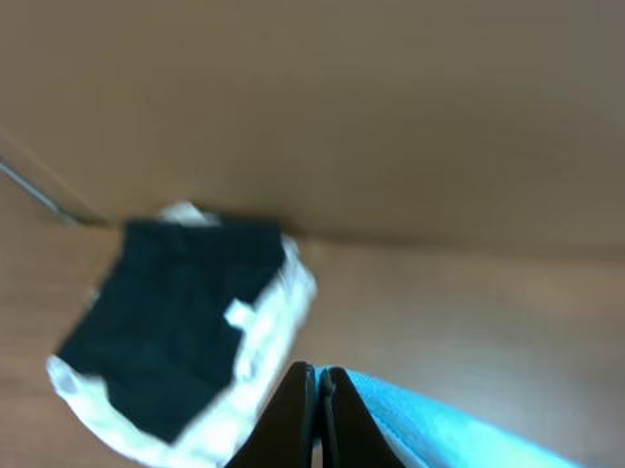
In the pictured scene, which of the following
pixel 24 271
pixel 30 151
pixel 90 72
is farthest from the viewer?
pixel 24 271

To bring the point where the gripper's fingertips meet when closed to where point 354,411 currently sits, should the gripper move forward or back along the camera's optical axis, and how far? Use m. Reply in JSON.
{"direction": "back", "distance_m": 0.025}

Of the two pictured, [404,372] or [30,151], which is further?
[30,151]

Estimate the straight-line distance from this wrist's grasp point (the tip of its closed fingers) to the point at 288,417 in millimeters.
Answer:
28

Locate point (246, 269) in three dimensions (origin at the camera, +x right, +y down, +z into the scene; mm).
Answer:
(-79, 44, 516)

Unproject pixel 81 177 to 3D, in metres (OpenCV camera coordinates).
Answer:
(-0.328, -0.080, 0.605)

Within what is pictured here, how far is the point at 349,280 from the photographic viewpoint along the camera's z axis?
1.989 feet

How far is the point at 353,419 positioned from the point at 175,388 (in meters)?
0.437

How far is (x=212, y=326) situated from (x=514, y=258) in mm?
421

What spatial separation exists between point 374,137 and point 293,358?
305 millimetres

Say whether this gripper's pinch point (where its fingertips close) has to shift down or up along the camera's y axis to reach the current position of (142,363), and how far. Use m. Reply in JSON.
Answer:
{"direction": "down", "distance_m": 0.109}

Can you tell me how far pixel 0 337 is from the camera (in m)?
0.624

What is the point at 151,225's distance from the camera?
543 millimetres

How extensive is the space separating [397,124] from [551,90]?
0.423ft

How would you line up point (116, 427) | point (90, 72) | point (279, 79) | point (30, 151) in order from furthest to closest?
point (30, 151) → point (116, 427) → point (90, 72) → point (279, 79)

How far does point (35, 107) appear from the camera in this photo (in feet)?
1.555

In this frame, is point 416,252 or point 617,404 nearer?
point 617,404

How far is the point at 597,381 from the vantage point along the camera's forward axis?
49.2cm

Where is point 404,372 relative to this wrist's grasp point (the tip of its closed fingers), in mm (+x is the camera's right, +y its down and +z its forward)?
(114, 140, 432)

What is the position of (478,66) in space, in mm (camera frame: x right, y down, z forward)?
(129, -130, 324)

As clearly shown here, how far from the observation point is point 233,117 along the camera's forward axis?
427mm

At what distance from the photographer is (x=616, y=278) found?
0.556 m

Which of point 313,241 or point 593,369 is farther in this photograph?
point 313,241

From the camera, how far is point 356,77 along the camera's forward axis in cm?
35.5

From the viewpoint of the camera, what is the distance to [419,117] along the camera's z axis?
1.261 ft

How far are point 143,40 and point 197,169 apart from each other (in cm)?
19.2

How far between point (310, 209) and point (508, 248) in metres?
0.285
